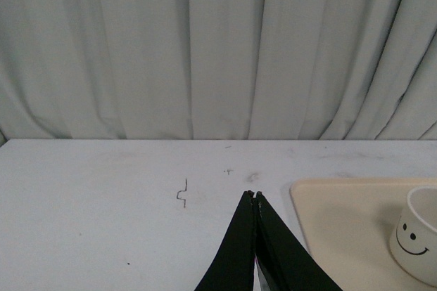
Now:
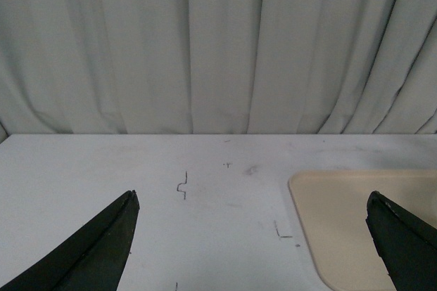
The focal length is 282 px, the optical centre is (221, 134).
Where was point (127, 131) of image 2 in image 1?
[126, 137]
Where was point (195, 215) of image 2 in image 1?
[195, 224]
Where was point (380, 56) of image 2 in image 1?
[383, 62]
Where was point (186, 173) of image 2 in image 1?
[186, 180]
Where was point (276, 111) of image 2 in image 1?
[277, 117]
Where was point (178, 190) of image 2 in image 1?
[178, 197]
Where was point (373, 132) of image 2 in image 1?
[375, 138]
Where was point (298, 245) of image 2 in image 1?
hidden
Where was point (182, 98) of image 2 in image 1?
[182, 104]
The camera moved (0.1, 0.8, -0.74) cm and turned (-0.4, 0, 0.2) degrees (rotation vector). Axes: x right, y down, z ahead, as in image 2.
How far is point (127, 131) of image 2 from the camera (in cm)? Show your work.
Same point in image 1: (126, 137)
Lens distortion: small
Corrected for the turn = (126, 137) rotated by (0.4, 0, -0.2) degrees = (126, 135)
Parallax in y = 135 - 131 = 4 px, too small to triangulate
Depth ≈ 61.9 cm
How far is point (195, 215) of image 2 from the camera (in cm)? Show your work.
Same point in image 1: (195, 224)
Lens distortion: small
Corrected for the turn = (195, 224) rotated by (0.4, 0, -0.2) degrees = (195, 222)
Parallax in y = 222 - 215 = 7 px, too small to triangulate
Depth ≈ 42.4 cm
